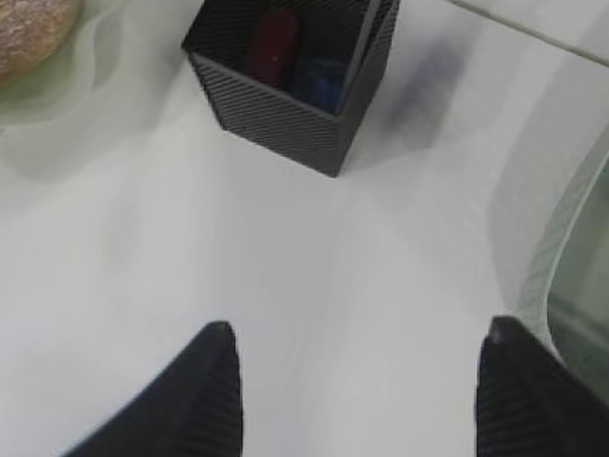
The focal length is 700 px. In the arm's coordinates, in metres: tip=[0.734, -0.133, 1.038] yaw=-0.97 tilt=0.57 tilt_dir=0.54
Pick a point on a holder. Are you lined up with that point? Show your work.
Holder: pixel (289, 61)
Spot straight below the gripper: (329, 309)
Offset right in the picture ≈ -0.020 m
Offset up in the picture ≈ 0.128 m
Picture right, in the arm's axes = (cos(yaw), sin(yaw)) = (cos(-0.97), sin(-0.97)) = (0.565, -0.825)
Picture up, in the arm's axes = (-sin(yaw), cos(yaw)) = (0.825, 0.565)
Move = offset right × picture right + offset up × picture up = -0.020 × (0.565, -0.825) + 0.128 × (0.825, 0.565) = (0.094, 0.089) m
New position = tip + move = (0.734, -0.133) + (0.094, 0.089) = (0.828, -0.044) m
Distance to move = √(0.094² + 0.089²) = 0.129 m
Lined up (within 0.02 m)? 0.129 ≥ 0.02, so no
